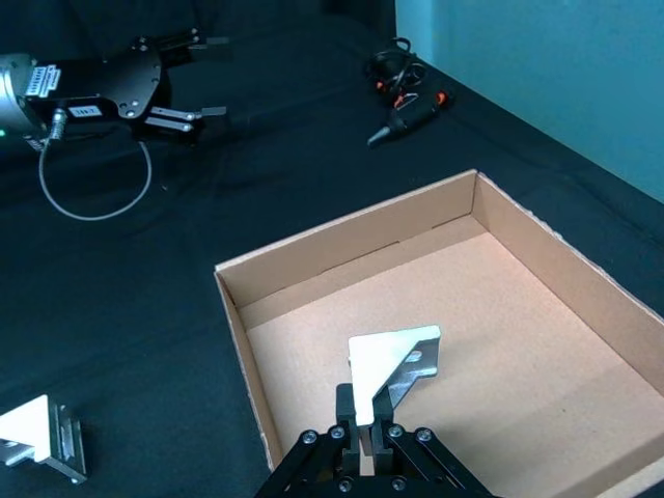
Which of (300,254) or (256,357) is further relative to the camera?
(300,254)

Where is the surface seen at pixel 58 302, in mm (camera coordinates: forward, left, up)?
(313, 211, -41)

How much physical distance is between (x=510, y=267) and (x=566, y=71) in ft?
1.783

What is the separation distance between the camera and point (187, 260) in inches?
12.88

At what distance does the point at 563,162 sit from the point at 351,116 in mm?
220

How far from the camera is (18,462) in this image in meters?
0.228

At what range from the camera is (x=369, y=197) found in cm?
35.6

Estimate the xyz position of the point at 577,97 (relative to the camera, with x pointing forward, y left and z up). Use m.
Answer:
(0.654, -0.398, 0.248)

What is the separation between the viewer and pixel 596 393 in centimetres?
21.9

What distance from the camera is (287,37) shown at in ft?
2.113

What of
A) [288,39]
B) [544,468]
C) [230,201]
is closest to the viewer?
[544,468]

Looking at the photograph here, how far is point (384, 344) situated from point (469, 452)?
10.0cm

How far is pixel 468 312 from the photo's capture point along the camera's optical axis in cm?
26.3

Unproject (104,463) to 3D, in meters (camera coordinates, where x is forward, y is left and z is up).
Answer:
(0.224, 0.126, -0.118)

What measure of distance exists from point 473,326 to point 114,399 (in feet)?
0.747

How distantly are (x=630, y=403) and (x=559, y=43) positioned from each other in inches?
25.02

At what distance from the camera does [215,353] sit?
0.264m

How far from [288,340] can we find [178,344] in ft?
0.247

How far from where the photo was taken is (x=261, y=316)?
280 mm

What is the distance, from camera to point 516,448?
0.205m

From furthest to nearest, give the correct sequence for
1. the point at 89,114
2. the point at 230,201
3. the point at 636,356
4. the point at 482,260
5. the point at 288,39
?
the point at 288,39 > the point at 230,201 > the point at 89,114 > the point at 482,260 > the point at 636,356

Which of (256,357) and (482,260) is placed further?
(482,260)

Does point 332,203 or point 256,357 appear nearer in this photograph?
point 256,357
